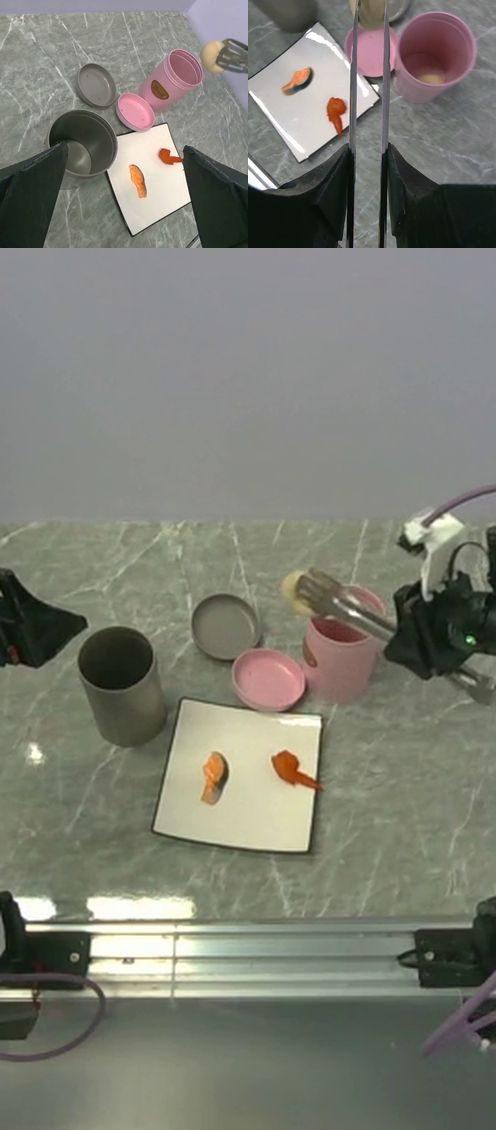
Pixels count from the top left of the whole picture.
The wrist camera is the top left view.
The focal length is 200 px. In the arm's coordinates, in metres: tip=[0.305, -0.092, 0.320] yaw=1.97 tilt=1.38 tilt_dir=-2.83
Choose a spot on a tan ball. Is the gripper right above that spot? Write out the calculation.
Tan ball: at (212, 52)
Where the gripper would land: (62, 197)
Offset right in the image ≈ 0.170 m
Offset up in the image ≈ 0.215 m
Image right, in the arm's axes = (cos(yaw), sin(yaw)) = (cos(1.97), sin(1.97)) = (-0.389, 0.921)
Image up, in the arm's axes = (-sin(yaw), cos(yaw)) = (-0.921, -0.389)
Move = offset right × image right + offset up × image up = 0.170 × (-0.389, 0.921) + 0.215 × (-0.921, -0.389) = (-0.264, 0.073) m
Target = tip + move = (0.305, -0.092) + (-0.264, 0.073) = (0.041, -0.019) m
Distance to move = √((-0.264)² + 0.073²) = 0.274 m
Lined up (within 0.02 m)? 0.274 ≥ 0.02, so no
